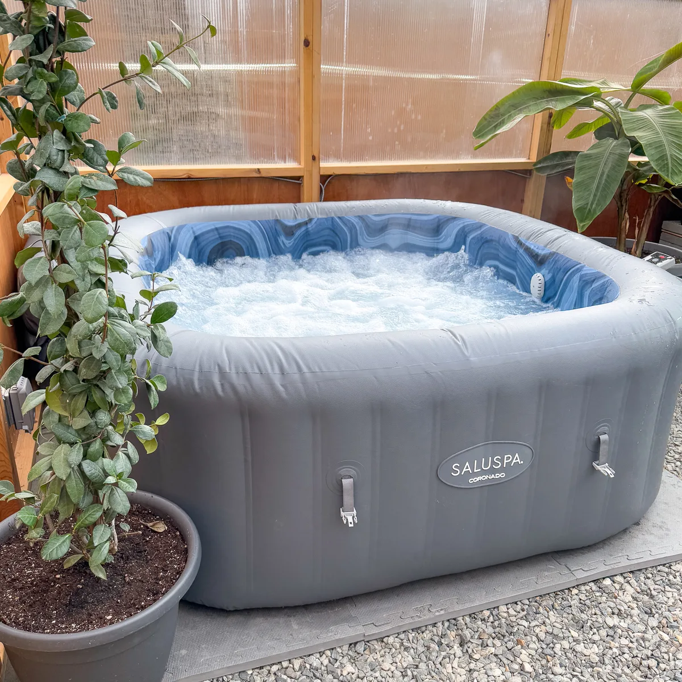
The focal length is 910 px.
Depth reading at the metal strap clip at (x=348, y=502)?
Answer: 7.9 ft from the camera.
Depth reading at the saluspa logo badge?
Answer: 8.2 ft from the camera.
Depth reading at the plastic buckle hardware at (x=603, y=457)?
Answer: 8.6 ft from the camera.
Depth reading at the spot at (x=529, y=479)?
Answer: 8.5 ft from the camera.
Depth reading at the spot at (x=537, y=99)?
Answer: 12.4 ft from the camera.
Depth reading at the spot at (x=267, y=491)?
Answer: 7.9 ft from the camera.
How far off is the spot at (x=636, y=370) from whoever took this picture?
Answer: The depth is 8.5 ft.
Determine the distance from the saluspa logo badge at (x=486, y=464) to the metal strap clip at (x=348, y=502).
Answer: ~1.3 ft
